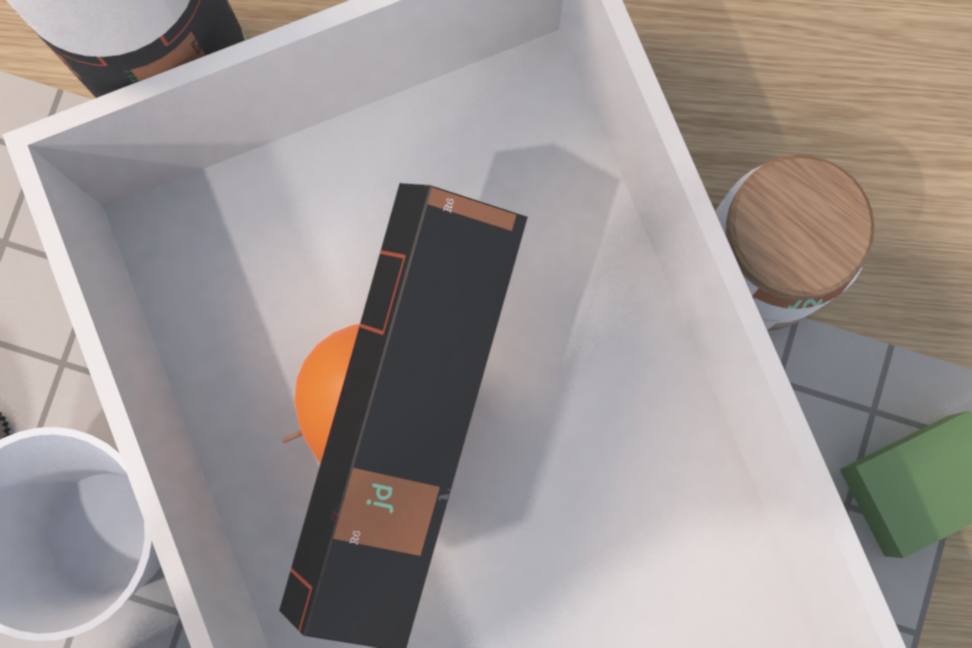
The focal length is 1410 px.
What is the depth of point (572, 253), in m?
0.696
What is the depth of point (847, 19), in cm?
71.6
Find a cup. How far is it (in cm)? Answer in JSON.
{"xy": [67, 534], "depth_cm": 67.6}
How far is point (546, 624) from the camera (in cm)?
67.1
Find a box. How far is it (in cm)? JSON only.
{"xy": [402, 417], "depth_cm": 57.5}
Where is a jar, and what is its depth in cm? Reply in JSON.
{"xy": [796, 234], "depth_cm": 60.1}
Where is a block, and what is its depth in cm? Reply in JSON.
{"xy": [916, 486], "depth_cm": 65.1}
